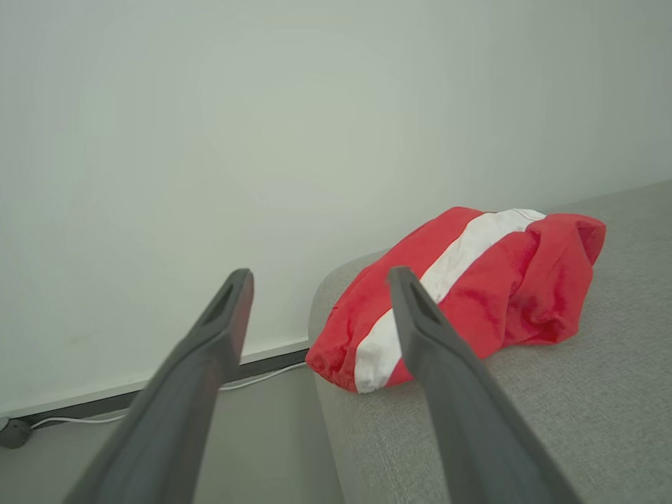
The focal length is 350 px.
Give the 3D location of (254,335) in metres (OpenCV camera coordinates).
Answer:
(-0.163, 0.167, 0.683)

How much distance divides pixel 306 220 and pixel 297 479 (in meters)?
0.416

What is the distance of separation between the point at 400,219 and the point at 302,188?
19.7 centimetres

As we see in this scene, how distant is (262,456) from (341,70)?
0.627m

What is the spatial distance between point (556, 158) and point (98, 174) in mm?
800

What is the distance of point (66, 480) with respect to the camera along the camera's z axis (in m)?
0.543

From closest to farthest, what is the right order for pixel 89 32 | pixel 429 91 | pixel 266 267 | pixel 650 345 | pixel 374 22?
pixel 650 345, pixel 89 32, pixel 374 22, pixel 429 91, pixel 266 267

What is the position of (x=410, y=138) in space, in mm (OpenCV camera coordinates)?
(125, -191, 592)

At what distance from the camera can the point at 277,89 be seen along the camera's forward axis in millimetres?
508

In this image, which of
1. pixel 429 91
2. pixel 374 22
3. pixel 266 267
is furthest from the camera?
pixel 266 267

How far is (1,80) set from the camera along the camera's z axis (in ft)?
1.348

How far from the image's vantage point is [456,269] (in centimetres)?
28.2

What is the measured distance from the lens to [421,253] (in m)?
0.314

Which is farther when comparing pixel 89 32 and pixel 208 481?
pixel 208 481

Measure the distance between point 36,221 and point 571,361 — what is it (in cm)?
69.5

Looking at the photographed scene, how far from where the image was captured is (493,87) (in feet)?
1.919

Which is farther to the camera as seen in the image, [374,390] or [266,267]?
[266,267]

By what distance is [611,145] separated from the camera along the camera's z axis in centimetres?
69.6

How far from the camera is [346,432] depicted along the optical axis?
304mm

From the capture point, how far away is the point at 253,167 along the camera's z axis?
0.549 m

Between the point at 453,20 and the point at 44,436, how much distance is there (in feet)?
3.438

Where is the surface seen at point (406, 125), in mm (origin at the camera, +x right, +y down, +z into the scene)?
(116, -209, 580)
